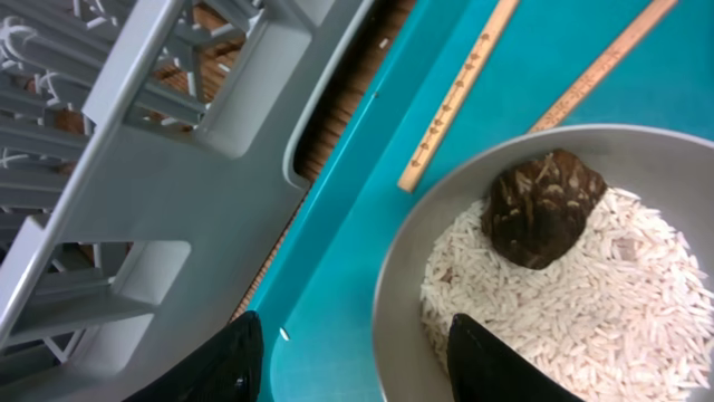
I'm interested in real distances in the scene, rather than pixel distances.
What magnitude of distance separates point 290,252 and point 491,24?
130mm

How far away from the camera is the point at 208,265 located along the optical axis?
144mm

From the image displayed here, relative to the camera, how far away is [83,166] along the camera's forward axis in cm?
8.5

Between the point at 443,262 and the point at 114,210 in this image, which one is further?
the point at 443,262

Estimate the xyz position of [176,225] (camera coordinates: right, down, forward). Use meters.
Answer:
(-0.058, 0.008, 0.119)

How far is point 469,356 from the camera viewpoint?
79mm

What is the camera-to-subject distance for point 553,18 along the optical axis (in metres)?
0.146

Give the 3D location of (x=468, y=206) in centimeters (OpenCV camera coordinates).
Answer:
(4.1, 0.2, 13.1)

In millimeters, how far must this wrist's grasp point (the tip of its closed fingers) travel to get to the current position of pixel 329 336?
76

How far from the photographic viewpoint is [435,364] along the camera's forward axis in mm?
136

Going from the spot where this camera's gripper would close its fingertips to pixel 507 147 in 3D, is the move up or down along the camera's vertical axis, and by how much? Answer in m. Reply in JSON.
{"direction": "up", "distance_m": 0.050}

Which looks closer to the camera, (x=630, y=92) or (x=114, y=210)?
(x=114, y=210)

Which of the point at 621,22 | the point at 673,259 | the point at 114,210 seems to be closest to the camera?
the point at 114,210

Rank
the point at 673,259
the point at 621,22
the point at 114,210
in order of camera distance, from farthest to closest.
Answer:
the point at 621,22 > the point at 673,259 > the point at 114,210

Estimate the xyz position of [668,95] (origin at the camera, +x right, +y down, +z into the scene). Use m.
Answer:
(0.116, -0.038, 0.132)

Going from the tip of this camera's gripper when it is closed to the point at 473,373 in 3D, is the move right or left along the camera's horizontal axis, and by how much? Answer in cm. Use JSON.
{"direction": "right", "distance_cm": 2.5}

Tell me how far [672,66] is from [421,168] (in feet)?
0.323

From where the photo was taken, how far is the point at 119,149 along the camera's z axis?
89mm

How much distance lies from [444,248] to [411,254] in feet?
0.061

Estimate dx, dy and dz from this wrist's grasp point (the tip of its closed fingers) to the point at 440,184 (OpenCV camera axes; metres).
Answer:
(0.026, -0.039, 0.015)

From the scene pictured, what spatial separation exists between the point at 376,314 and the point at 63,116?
0.763 feet

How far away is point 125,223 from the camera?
0.335 feet

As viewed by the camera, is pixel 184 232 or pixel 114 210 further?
pixel 184 232

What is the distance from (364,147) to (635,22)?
114 millimetres

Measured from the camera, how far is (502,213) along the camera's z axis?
117 mm

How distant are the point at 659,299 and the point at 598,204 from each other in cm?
3.8

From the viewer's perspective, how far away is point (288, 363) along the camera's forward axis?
0.170 metres
